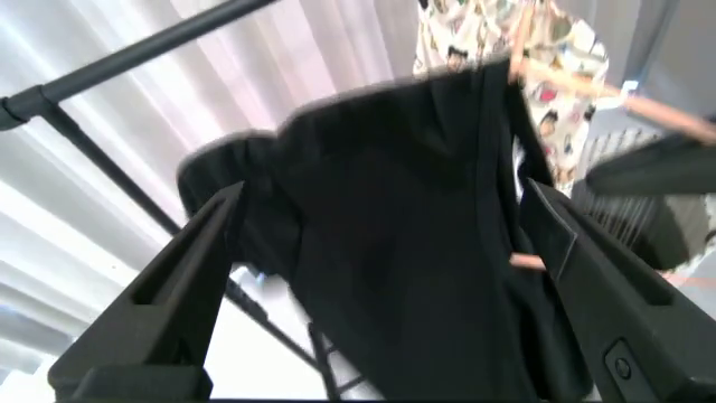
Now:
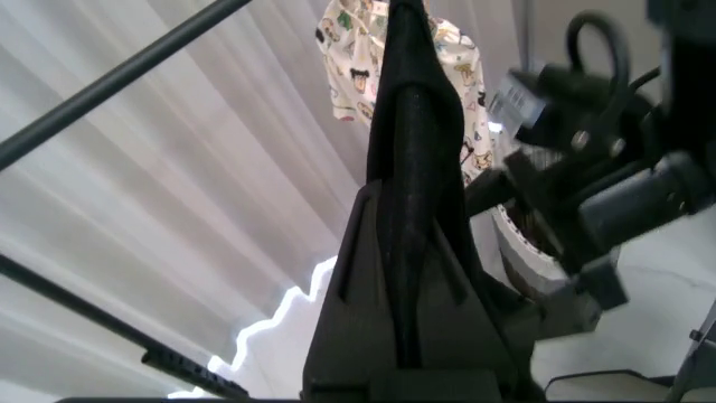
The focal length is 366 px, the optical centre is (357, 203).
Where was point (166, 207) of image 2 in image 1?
[232, 126]
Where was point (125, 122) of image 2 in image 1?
[215, 36]
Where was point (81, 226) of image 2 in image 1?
[155, 124]
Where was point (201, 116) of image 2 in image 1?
[286, 47]
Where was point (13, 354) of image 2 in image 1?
[83, 218]
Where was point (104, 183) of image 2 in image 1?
[183, 89]
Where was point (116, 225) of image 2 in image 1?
[185, 131]
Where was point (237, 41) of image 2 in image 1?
out of view
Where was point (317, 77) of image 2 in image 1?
[409, 33]
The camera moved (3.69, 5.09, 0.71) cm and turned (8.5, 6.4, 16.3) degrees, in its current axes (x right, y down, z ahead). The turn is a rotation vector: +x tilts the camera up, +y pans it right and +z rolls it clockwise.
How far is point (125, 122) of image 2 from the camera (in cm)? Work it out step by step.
Match in image 1: (215, 36)
Lens distortion: small
Corrected for the turn = (215, 36) rotated by (-8.5, -6.4, -16.3) degrees = (139, 141)
Shift in y = 141 − 122 = 19 px
Pixels from centre = 141 − 203 = -62 px
Depth = (focal length × move down − pixels from centre × move ahead) / shift = (366 × 5.09 − (-62) × 0.71) / 19 = (1862.94 − (-44.02)) / 19 = 1906.96 / 19 = 100.4 cm
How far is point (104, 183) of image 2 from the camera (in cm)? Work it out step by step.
Match in image 1: (183, 89)
Lens distortion: small
Corrected for the turn = (183, 89) rotated by (-8.5, -6.4, -16.3) degrees = (117, 201)
Shift in y = 201 − 183 = 18 px
Pixels from centre = 201 − 203 = -2 px
Depth = (focal length × move down − pixels from centre × move ahead) / shift = (366 × 5.09 − (-2) × 0.71) / 18 = (1862.94 − (-1.42)) / 18 = 1864.36 / 18 = 103.6 cm
